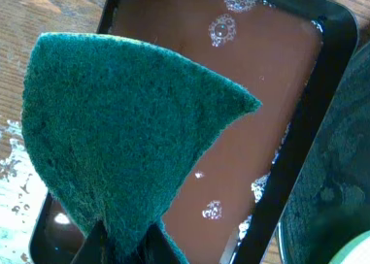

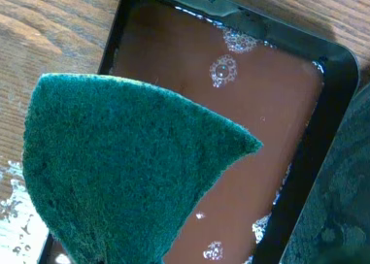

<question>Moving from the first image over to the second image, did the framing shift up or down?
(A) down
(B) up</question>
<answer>B</answer>
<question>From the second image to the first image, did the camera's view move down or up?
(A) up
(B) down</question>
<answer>B</answer>
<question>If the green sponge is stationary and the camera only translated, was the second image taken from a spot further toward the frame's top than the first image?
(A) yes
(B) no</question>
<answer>A</answer>
